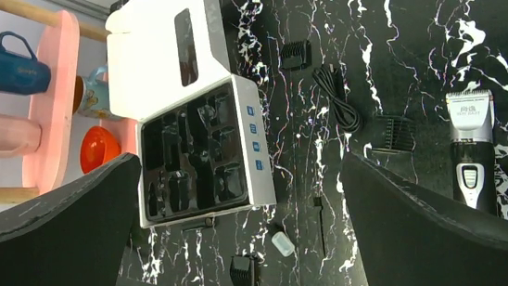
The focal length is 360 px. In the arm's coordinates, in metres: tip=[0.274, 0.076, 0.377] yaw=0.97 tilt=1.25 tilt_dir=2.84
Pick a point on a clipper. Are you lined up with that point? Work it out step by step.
Clipper: pixel (472, 144)
Where the gripper would land if lowered vertically: (449, 184)
Error right in the picture: about 0.036 m
Error up in the picture: about 0.038 m
Picture right, in the arm's axes = (cos(yaw), sin(yaw)) = (cos(0.97), sin(0.97)) = (0.565, 0.825)
Picture up, in the arm's axes = (-sin(yaw), cos(yaw)) = (-0.825, 0.565)
Move = error right * picture right + error up * picture up = 0.036 * (0.565, 0.825) + 0.038 * (-0.825, 0.565) = (-0.011, 0.051) m
Goal = tip + move = (0.274, 0.076) + (-0.011, 0.051) = (0.263, 0.127) m
Length of the move = sqrt((-0.011)^2 + 0.051^2) = 0.052 m
Lined up (within 0.02 m)? 0.052 >= 0.02, so no
